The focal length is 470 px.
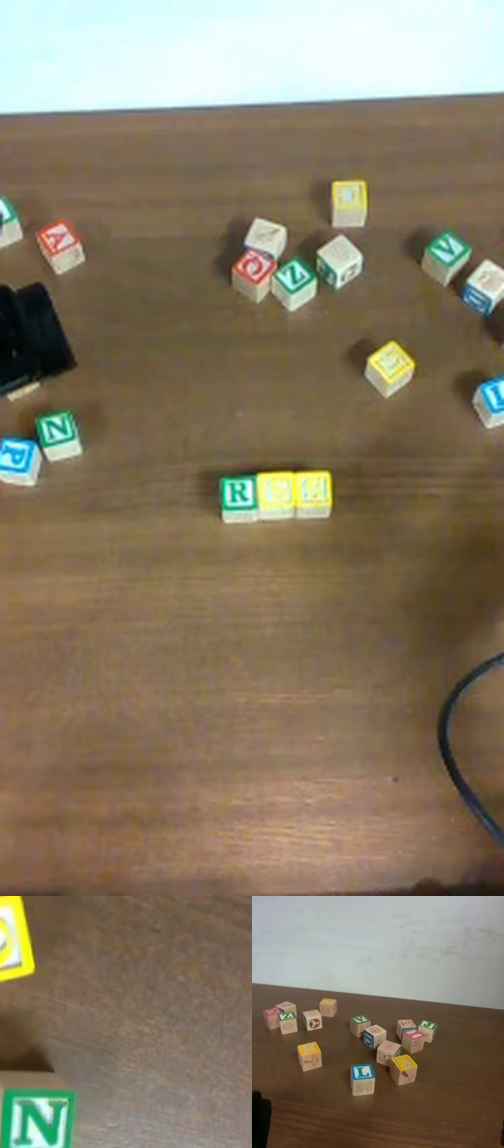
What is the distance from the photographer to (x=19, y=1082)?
19.0cm

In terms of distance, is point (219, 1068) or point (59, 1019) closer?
point (59, 1019)

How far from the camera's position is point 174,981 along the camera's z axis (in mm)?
233

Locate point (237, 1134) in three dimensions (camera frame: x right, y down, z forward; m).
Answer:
(0.055, 0.058, 0.258)

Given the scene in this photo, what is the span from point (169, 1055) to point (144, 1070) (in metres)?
0.014

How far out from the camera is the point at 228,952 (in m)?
0.242

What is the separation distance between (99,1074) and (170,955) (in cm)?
6.5

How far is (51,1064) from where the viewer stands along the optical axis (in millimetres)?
215

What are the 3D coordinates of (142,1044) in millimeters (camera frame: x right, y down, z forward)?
(7, 11, 231)

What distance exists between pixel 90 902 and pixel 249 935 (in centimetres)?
8.0

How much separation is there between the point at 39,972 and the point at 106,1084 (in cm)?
6.3

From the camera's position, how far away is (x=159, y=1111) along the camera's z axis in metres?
0.239

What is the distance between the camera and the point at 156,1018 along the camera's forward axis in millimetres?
232

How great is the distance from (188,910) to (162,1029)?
5.6 centimetres

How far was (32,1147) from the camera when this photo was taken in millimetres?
184

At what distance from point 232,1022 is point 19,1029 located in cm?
10.6

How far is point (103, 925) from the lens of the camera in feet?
0.709

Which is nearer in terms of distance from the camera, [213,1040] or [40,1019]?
[40,1019]

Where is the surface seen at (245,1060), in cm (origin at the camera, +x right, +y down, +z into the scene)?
(5.7, 1.9, 25.4)

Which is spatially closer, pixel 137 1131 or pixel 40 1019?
pixel 40 1019

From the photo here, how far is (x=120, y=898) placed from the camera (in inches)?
8.56
